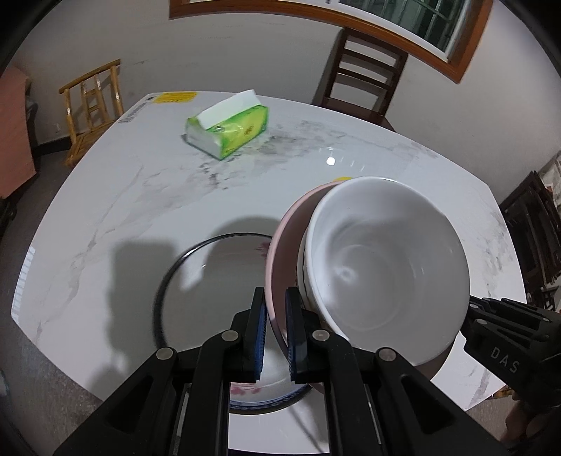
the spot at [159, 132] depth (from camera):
14.7in.
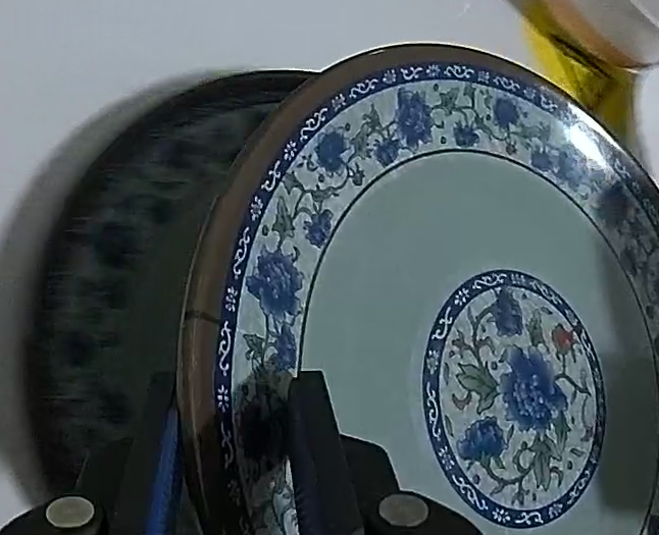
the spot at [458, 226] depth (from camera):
6.9in.
